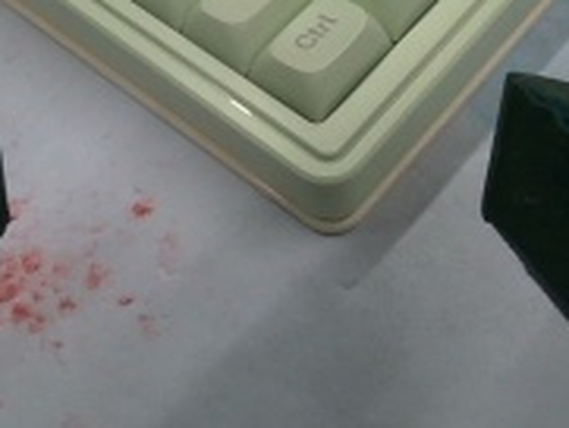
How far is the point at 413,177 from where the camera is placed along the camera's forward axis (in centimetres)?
14.4

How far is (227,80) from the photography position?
132 mm

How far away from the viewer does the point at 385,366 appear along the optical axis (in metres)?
0.129

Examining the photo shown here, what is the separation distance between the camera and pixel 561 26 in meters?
0.154

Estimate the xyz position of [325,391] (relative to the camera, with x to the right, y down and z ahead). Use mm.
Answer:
(7, 32, 129)

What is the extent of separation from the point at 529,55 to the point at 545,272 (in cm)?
7.2

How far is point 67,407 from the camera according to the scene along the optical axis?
13.3 cm

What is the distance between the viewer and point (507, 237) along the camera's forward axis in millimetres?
104

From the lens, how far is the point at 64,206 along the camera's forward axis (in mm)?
153

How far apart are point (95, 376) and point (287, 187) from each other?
5.3 cm

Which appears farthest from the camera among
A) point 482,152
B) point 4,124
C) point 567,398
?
point 4,124

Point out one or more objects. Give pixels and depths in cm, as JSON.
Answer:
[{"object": "green Ctrl key", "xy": [322, 48], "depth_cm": 12.6}]

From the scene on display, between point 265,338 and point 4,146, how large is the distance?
8.2 cm

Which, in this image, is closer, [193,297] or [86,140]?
[193,297]

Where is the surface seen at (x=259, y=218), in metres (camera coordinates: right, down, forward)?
(-0.006, 0.001, 0.145)

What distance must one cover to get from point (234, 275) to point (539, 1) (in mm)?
87

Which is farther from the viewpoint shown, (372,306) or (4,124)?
(4,124)

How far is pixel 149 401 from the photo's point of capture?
13.2 centimetres
